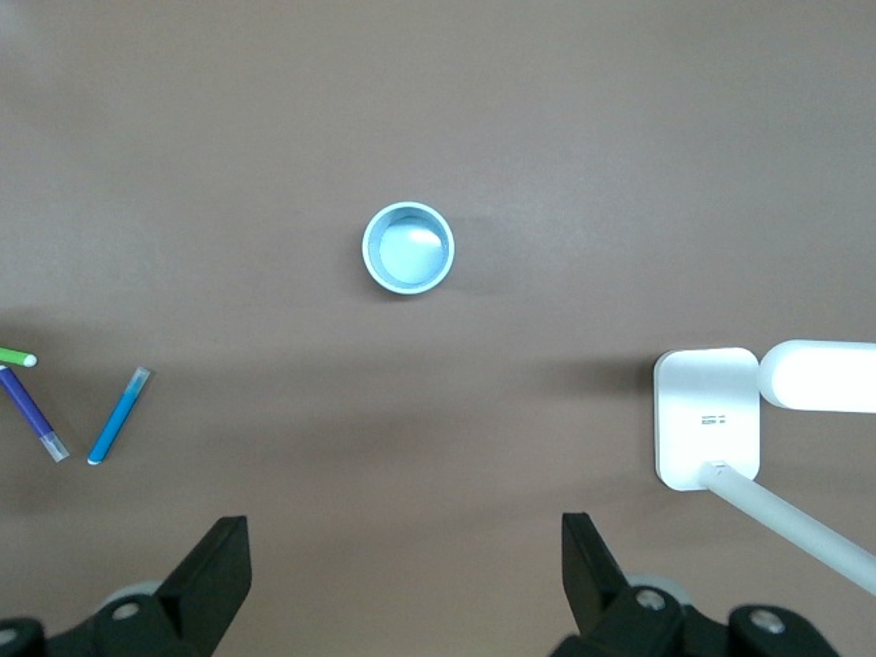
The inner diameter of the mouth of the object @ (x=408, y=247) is 8 cm.
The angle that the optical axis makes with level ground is 85 deg.
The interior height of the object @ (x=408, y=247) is 8 cm.
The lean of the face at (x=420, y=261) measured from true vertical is 87 deg.
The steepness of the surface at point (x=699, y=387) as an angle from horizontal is 2 deg.
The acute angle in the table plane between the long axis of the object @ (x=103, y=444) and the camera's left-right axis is 59 deg.
